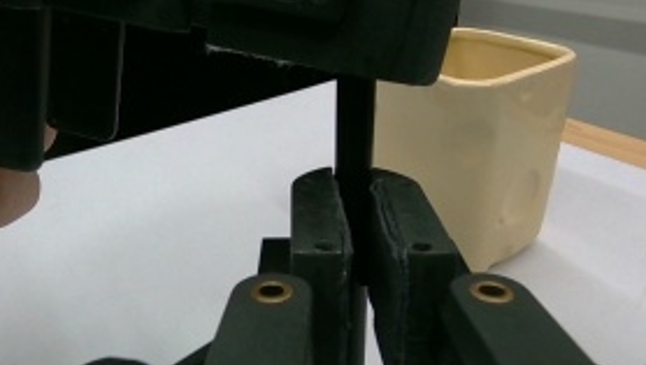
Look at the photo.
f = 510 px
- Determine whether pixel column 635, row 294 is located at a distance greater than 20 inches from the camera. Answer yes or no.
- No
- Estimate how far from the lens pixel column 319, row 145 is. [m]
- It's 0.422 meters away.
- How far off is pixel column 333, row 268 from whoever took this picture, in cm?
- Its depth is about 7.5 centimeters.
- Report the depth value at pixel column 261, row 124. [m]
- It's about 0.464 meters away.
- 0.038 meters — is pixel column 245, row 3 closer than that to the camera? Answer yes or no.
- No
